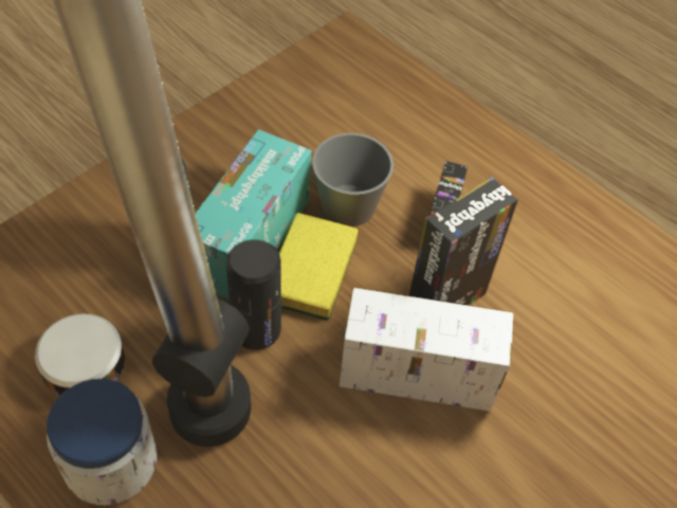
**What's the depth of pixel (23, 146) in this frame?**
215.5cm.

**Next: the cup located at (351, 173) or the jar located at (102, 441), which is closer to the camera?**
The jar.

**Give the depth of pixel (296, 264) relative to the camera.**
98.1cm.

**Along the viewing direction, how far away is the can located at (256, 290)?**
84.8cm.

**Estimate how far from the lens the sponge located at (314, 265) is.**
98.2cm.

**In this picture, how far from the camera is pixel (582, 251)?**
104.7cm.

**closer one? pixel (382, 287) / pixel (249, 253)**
Pixel (249, 253).

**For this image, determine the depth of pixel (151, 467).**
84.4cm.

